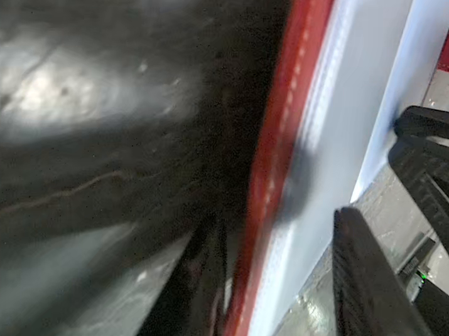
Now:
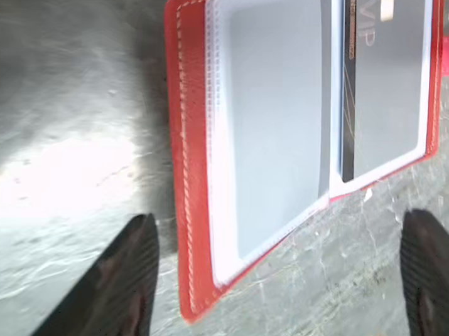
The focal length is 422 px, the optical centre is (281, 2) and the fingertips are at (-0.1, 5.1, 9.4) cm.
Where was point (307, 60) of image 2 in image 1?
[383, 52]
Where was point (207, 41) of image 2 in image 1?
[329, 26]
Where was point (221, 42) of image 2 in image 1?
[341, 35]
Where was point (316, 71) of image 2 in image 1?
[384, 63]
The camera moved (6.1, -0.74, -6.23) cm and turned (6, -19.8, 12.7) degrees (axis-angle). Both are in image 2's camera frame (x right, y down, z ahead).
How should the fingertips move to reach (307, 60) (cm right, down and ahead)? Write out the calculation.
Same point in image 1: (383, 52)
Lens distortion: small
Corrected for the turn = (383, 52) rotated by (-6, 19.8, -12.7) degrees = (578, 64)
Parallax in x = 578 − 307 = 271 px
Pixels from centre = 578 − 281 = 297 px
Depth = (focal length × move right − pixels from centre × move ahead) / parallax = (422 × 6.1 − 297 × (-6.23)) / 271 = (2574.2 − (-1850.31)) / 271 = 4424.51 / 271 = 16.3 cm
Right of the camera = (x − centre x) × depth / focal length = (307 − 281) × 16.3 / 422 = 1.0 cm
Down from the camera = (y − centre y) × depth / focal length = (60 − 2) × 16.3 / 422 = 2.2 cm
From the fingertips = (right, down, depth) − fingertips = (1.0, 2.2, 16.3) − (-0.1, 5.1, 9.4) = (1.1, -2.9, 6.9) cm
If I closed now, would that point be between the fingertips? no
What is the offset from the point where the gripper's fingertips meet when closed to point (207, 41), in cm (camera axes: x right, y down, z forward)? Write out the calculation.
Same point in image 1: (329, 26)
Lens distortion: small
Corrected for the turn = (329, 26) rotated by (-6, 19.8, -12.7) degrees = (500, 46)
Parallax in x = 500 − 207 = 293 px
Pixels from centre = 500 − 281 = 219 px
Depth = (focal length × move right − pixels from centre × move ahead) / parallax = (422 × 6.1 − 219 × (-6.23)) / 293 = (2574.2 − (-1364.37)) / 293 = 3938.57 / 293 = 13.4 cm
Right of the camera = (x − centre x) × depth / focal length = (207 − 281) × 13.4 / 422 = -2.3 cm
Down from the camera = (y − centre y) × depth / focal length = (41 − 2) × 13.4 / 422 = 1.2 cm
From the fingertips = (right, down, depth) − fingertips = (-2.3, 1.2, 13.4) − (-0.1, 5.1, 9.4) = (-2.2, -3.9, 4.0) cm
If I closed now, would that point be between the fingertips? no
